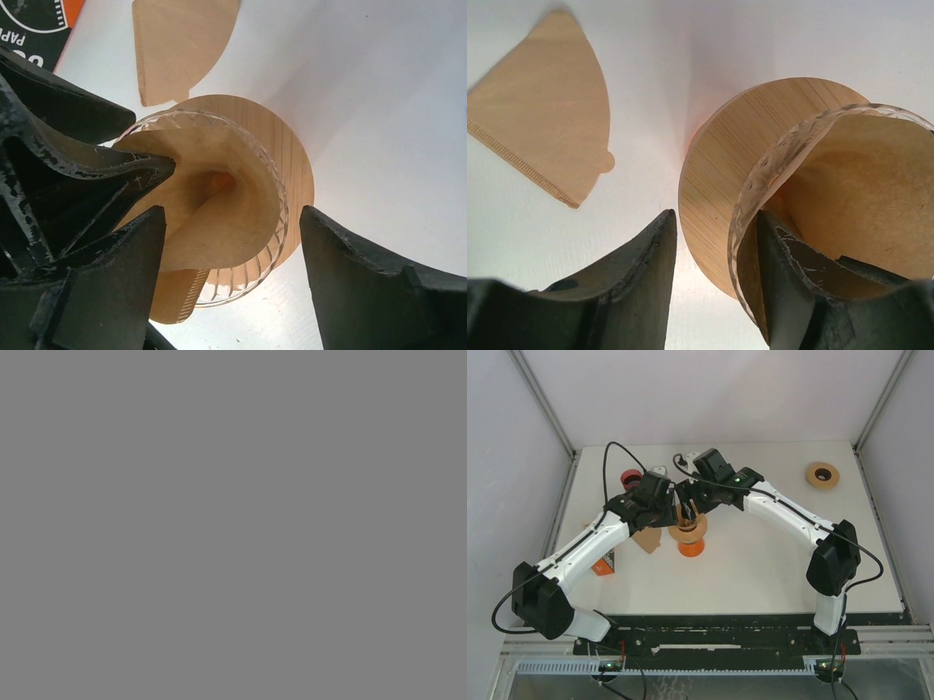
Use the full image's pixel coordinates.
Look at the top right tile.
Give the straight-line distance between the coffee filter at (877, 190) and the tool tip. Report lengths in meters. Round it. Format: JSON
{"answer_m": 0.07}
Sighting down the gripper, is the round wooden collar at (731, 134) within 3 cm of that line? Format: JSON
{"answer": true}
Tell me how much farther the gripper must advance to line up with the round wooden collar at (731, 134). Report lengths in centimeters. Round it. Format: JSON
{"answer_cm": 4}
